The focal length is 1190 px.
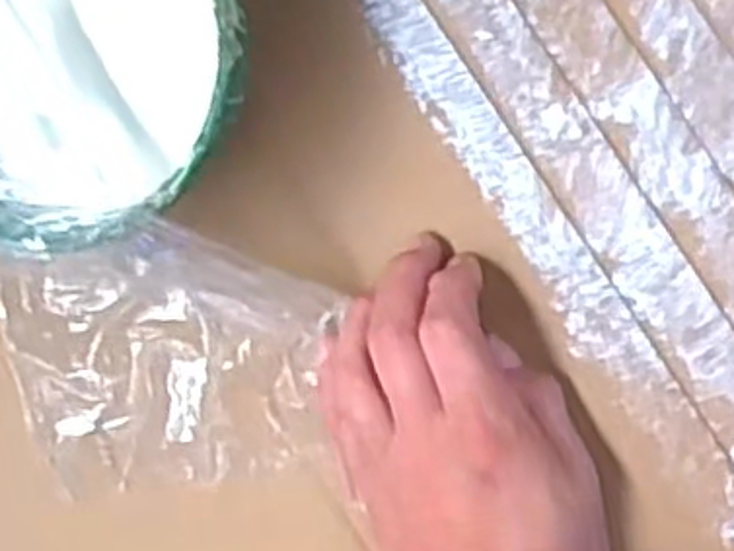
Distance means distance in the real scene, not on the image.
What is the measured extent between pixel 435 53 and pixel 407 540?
0.176 metres

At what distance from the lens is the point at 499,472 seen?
0.396 metres

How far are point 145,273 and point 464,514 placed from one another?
0.154 meters

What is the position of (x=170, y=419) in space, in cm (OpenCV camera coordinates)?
(-7.6, 5.7, 47.3)

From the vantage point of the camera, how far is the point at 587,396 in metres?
0.429

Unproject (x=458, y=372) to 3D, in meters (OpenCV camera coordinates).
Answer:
(0.031, 0.033, 0.401)

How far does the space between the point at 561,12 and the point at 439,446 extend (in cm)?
16.1

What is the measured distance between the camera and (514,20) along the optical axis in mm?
434

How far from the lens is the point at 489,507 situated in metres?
0.398

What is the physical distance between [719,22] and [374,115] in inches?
5.28

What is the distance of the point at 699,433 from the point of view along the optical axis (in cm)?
41.9

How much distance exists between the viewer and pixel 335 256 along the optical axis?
458 mm

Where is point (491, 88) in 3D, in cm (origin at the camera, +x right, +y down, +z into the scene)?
(4.5, -6.7, 43.6)

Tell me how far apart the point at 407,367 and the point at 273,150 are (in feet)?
0.359

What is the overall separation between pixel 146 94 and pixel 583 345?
7.13 inches

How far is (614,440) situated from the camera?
1.398 ft

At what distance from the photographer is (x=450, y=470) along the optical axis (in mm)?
402

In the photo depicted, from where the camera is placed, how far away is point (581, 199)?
0.429 m
